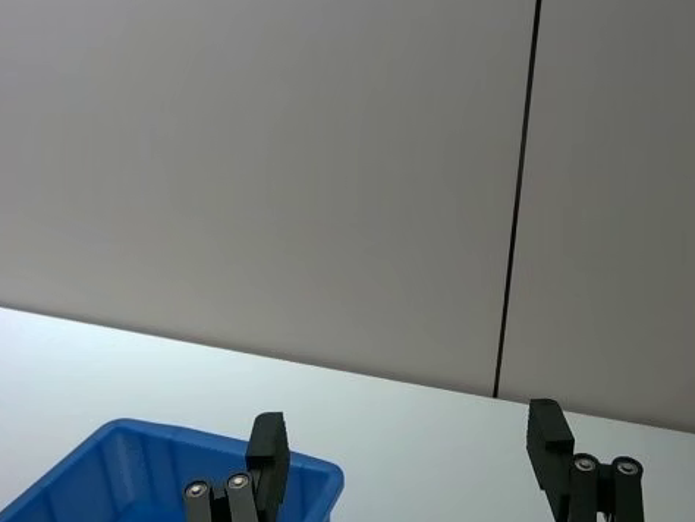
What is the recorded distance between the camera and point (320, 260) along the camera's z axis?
58.4 cm

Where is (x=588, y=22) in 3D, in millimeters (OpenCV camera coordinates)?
(182, -180, 426)

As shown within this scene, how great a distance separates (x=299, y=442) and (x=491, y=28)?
0.38 m

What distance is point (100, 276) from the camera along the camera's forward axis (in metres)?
0.69

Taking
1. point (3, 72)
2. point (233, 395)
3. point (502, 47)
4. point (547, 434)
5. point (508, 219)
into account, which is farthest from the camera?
point (3, 72)

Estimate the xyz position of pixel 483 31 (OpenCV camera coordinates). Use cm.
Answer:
(10.8, -18.3, 45.7)

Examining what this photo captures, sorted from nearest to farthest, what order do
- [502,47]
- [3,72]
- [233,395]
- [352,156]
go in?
[502,47], [352,156], [233,395], [3,72]

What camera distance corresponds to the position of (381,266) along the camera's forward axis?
56.2 cm

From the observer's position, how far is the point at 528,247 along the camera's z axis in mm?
503

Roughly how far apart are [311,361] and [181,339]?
0.16 metres

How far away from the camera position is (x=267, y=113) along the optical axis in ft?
1.80

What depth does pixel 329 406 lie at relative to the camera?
0.55 metres

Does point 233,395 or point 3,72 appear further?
point 3,72

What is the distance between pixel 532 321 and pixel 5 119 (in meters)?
0.59

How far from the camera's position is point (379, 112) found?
0.51 meters

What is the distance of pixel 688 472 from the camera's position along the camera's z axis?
0.45 m

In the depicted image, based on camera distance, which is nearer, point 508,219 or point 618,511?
point 618,511

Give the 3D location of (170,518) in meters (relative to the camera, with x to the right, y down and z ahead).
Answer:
(-0.127, 0.186, 0.418)

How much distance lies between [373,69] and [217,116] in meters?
0.16

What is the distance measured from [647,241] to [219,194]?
15.94 inches

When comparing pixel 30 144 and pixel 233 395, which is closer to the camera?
pixel 233 395

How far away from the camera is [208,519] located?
0.463 feet

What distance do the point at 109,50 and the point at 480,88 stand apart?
36.4cm
